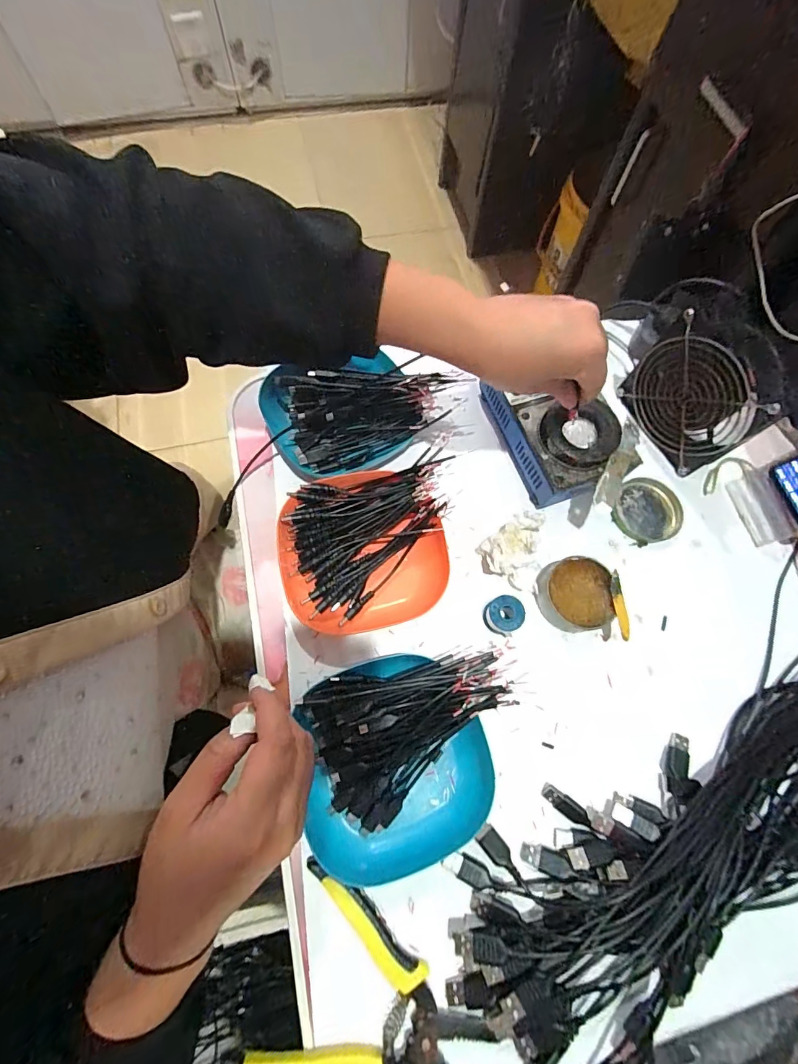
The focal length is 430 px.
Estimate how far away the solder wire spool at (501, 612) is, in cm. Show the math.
Opposite edges: (482, 615), (525, 615)
True size ≈ 3.7 cm
Size in pixels = 525 - 482 = 43 px
Depth = focal length * true size / size in pixels = 430 * 3.7 / 43 = 37.0 cm
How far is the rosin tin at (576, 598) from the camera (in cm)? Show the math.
Opposite edges: (536, 593), (612, 594)
True size ≈ 6.7 cm
Size in pixels = sqrt((612 - 536)^2 + (594 - 593)^2) = 76 px
Depth = focal length * true size / size in pixels = 430 * 6.7 / 76 = 37.9 cm
